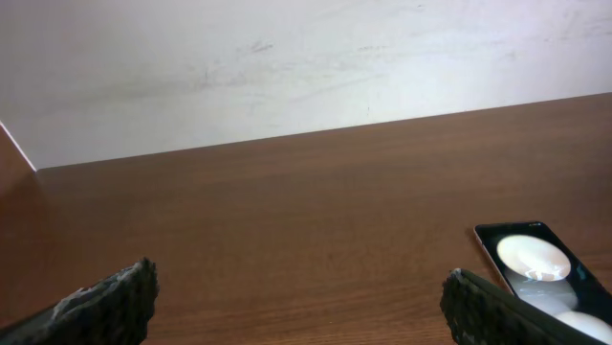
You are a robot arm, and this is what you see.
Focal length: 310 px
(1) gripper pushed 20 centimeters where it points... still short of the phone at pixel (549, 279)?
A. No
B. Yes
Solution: A
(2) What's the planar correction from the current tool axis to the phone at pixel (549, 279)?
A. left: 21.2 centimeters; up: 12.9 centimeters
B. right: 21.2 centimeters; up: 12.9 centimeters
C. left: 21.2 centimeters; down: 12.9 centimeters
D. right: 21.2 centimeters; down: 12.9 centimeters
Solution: D
